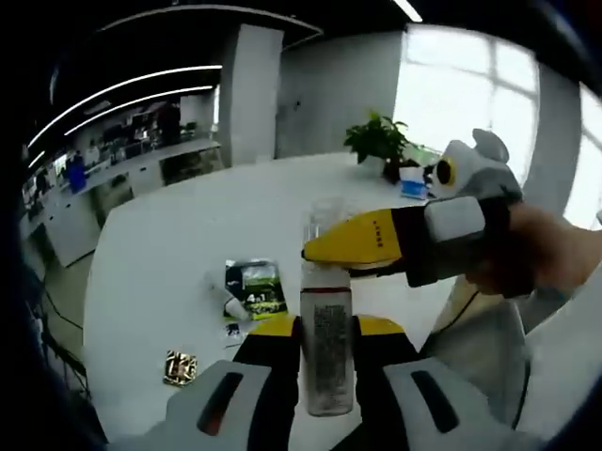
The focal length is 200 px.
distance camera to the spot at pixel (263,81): 205.0 centimetres.
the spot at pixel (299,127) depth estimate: 291.2 centimetres.
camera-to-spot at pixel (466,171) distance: 11.9 centimetres.
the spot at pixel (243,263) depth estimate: 41.7 centimetres.
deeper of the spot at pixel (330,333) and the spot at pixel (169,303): The spot at pixel (169,303).
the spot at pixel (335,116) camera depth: 251.7 centimetres.
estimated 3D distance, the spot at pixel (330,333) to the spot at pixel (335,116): 296.5 centimetres.
